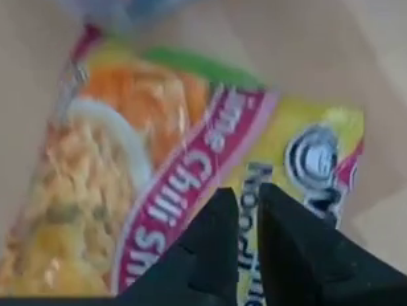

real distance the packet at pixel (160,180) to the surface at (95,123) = 3.0 centimeters
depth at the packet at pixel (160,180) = 13.5 centimeters
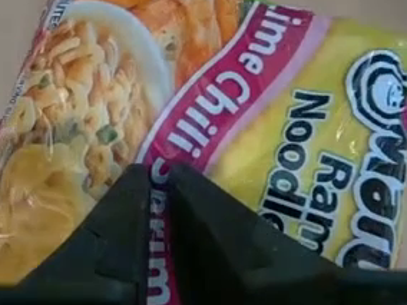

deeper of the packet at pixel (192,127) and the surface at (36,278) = the packet at pixel (192,127)
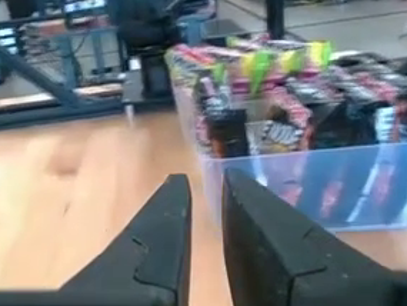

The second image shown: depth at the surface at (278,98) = 11.1 centimeters
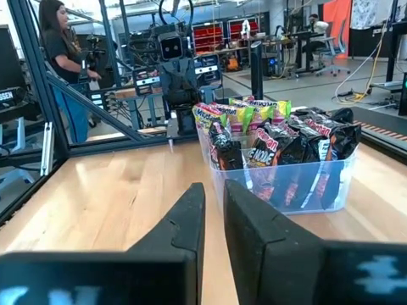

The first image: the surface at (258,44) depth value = 18.7 centimeters
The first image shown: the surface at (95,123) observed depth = 14.3 centimeters
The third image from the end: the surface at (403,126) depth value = 11.6 centimeters
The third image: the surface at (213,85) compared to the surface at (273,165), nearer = the surface at (273,165)
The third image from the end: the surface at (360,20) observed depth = 16.7 centimeters
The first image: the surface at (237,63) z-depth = 18.5 centimeters
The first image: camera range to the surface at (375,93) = 18.3 centimeters
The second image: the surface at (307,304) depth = 4.6 centimeters
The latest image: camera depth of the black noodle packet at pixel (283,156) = 37.8 centimeters
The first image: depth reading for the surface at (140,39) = 18.7 centimeters
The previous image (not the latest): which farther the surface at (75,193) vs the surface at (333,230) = the surface at (75,193)
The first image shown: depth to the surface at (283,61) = 18.5 centimeters
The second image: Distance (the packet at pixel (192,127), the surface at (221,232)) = 3.8 centimeters
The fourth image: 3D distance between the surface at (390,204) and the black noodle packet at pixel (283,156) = 17.0 centimeters
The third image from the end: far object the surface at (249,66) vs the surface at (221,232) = the surface at (249,66)
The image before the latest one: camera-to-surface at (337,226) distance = 40.9 centimeters
